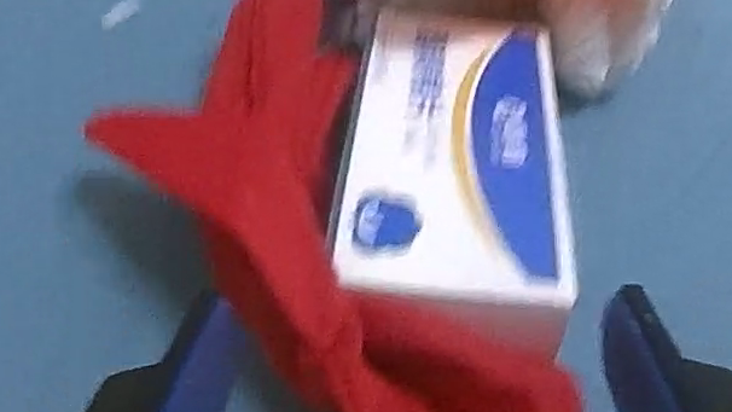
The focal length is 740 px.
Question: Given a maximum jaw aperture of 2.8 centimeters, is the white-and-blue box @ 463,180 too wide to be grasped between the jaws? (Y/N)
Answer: Y.

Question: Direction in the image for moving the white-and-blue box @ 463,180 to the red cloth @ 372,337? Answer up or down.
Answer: down

